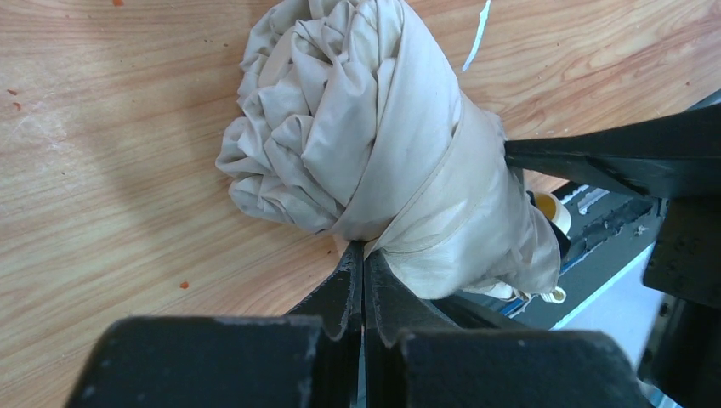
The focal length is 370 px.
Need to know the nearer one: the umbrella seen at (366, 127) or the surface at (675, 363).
The umbrella seen at (366, 127).
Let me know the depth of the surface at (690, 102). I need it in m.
Around 0.311 metres.
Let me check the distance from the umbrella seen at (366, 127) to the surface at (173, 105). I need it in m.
Around 0.064 metres.
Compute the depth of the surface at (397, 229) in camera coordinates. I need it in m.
Around 0.123 metres.
